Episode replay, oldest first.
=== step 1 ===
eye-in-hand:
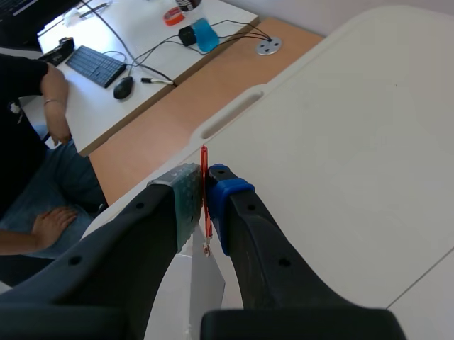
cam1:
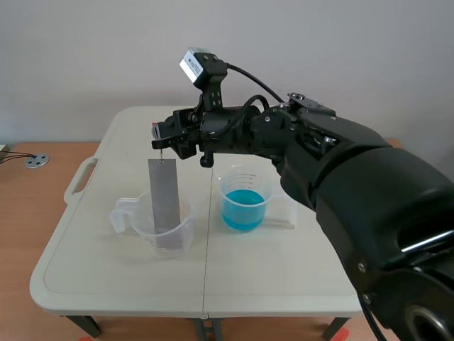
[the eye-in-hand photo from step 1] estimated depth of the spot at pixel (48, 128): 95.8 centimetres.
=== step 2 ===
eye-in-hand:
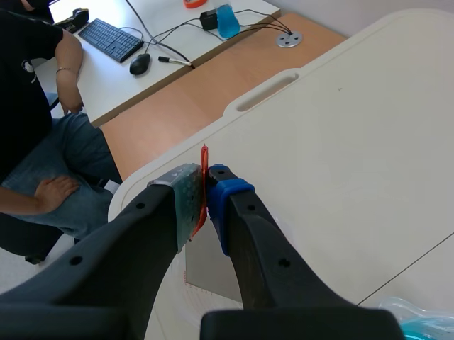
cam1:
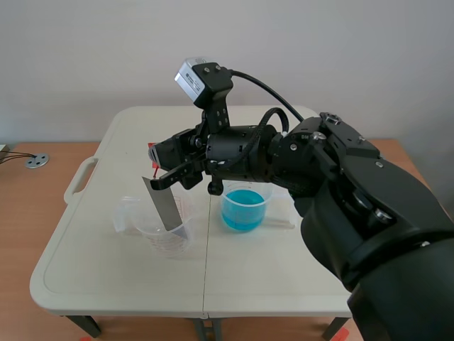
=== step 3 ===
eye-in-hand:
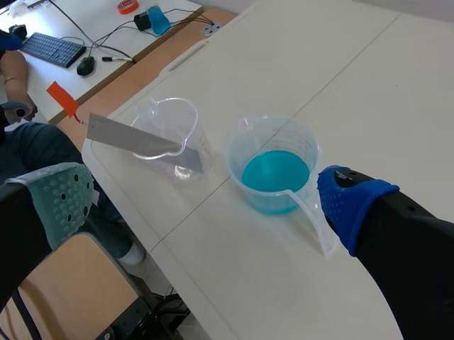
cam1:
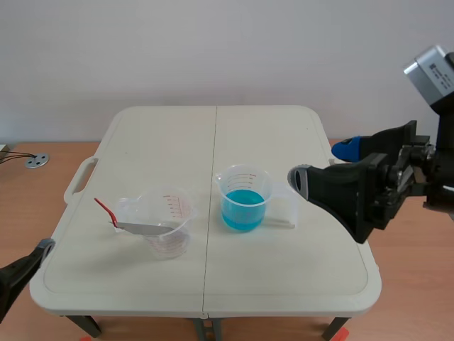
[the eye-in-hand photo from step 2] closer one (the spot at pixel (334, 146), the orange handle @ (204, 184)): The orange handle @ (204, 184).
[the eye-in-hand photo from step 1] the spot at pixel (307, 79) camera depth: 35.7 centimetres.
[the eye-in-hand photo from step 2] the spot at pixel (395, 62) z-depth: 36.3 centimetres.
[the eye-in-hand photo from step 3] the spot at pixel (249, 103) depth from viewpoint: 44.0 centimetres.
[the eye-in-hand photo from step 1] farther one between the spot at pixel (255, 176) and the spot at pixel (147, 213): The spot at pixel (255, 176).
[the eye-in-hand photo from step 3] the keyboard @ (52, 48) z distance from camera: 113.7 centimetres.
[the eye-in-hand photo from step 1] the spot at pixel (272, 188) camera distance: 29.5 centimetres.
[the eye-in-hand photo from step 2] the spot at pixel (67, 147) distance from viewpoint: 105.5 centimetres.
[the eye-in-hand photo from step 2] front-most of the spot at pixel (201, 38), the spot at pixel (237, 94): The spot at pixel (237, 94).
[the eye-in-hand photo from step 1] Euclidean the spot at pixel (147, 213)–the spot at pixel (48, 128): 107.8 centimetres.
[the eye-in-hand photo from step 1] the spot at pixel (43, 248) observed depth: 86.6 centimetres.
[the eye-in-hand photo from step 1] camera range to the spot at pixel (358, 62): 34.2 centimetres.
